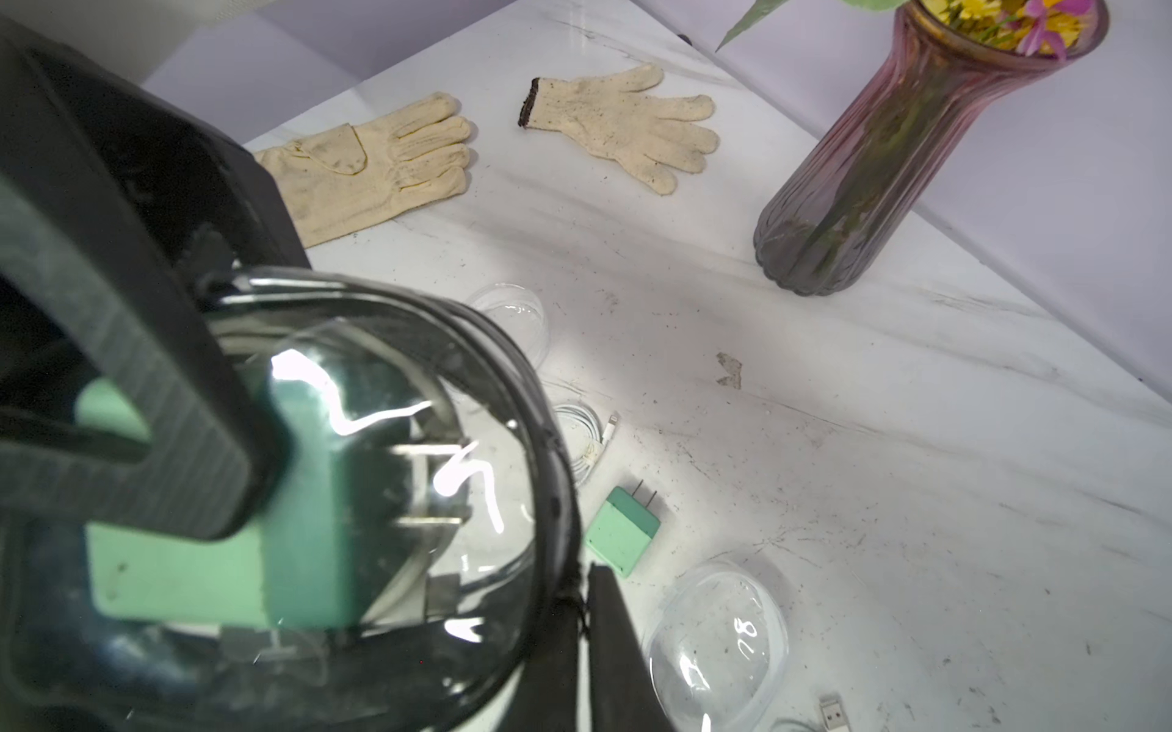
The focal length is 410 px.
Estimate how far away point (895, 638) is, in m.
0.293
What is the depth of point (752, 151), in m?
0.459
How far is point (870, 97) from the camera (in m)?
0.266
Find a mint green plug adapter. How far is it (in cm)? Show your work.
Position in the image: (624, 527)
Opposite edges: (599, 510), (649, 542)
Span in the image = sqrt((649 - 599)^2 + (542 - 510)^2) = 59 px
Actual span ≈ 4.1 cm
Depth = focal length * actual span / span in the image = 410 * 4.1 / 59 = 28.5 cm
